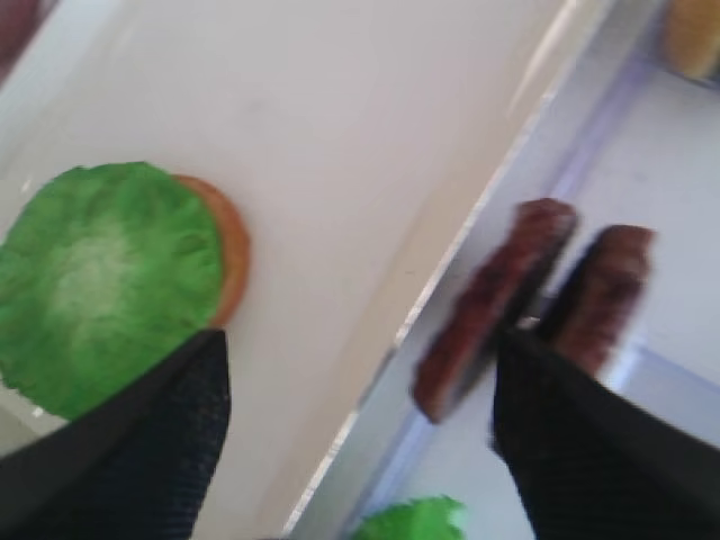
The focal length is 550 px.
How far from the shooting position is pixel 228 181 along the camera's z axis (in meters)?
0.279

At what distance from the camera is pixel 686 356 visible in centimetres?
23.4

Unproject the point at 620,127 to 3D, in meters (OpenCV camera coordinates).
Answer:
(0.117, -0.057, 0.251)

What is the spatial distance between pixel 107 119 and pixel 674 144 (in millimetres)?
280

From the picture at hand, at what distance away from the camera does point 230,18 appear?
29.1 centimetres

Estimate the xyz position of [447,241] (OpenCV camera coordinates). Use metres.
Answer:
(0.039, -0.005, 0.257)

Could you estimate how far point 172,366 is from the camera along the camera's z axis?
9.8cm

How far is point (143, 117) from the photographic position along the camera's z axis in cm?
29.2

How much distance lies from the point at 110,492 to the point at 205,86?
253mm

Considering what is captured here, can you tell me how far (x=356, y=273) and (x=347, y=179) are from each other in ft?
0.154

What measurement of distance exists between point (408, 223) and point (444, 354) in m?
0.105

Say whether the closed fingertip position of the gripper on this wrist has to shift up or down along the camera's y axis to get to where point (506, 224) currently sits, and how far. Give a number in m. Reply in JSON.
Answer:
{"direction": "up", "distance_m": 0.038}

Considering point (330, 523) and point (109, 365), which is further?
point (330, 523)

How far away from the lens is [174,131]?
287 mm

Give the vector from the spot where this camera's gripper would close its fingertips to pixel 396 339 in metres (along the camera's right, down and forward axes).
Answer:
(0.016, 0.015, 0.132)

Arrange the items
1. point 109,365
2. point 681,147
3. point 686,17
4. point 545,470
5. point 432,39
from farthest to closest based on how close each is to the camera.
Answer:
point 432,39, point 681,147, point 109,365, point 686,17, point 545,470

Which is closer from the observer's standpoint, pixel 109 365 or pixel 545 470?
pixel 545 470

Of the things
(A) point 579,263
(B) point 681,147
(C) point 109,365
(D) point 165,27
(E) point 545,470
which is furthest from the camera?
(D) point 165,27

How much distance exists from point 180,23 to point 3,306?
167 mm

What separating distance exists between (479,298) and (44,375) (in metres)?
0.181

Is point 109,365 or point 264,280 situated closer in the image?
point 109,365

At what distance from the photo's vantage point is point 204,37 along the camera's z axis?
0.958 ft

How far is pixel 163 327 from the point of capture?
229mm

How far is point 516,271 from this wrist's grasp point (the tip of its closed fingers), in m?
0.064

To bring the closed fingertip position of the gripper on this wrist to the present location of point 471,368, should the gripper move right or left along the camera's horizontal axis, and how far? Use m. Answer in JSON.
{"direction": "right", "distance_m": 0.033}

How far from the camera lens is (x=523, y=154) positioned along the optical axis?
0.845 ft

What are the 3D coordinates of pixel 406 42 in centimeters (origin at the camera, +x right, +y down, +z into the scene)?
(2.2, -10.4, 27.3)
